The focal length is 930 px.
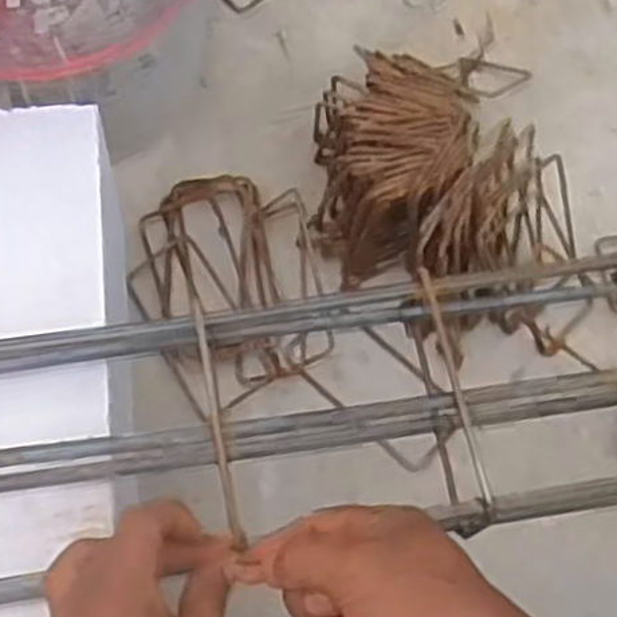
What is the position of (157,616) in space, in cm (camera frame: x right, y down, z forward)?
(-6.7, 13.6, 41.8)

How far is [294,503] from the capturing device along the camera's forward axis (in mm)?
787

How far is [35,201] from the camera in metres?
0.635

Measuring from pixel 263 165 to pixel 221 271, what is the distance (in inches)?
5.59

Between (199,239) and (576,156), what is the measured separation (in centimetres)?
38.2

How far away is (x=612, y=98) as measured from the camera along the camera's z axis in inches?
37.77

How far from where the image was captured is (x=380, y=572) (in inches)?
15.21

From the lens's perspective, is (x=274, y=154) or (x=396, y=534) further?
(x=274, y=154)

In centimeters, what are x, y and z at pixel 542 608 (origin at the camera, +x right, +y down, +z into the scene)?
(19.2, 24.6, 79.2)

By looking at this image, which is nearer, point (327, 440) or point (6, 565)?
point (6, 565)

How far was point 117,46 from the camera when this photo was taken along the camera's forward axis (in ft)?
2.192

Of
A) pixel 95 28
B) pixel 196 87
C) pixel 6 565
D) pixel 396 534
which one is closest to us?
pixel 396 534

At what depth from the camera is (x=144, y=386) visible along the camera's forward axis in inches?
32.21

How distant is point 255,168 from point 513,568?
43.2 centimetres

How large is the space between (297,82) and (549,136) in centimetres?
25.7

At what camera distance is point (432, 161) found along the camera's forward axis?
711 millimetres

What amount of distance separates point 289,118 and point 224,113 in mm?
65

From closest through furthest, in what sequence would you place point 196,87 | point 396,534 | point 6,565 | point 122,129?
1. point 396,534
2. point 6,565
3. point 122,129
4. point 196,87

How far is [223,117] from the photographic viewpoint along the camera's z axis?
915mm

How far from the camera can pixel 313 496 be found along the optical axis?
0.785 metres

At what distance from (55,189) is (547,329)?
1.483ft

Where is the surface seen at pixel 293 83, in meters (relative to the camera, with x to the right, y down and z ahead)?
(-0.016, -0.228, 0.939)
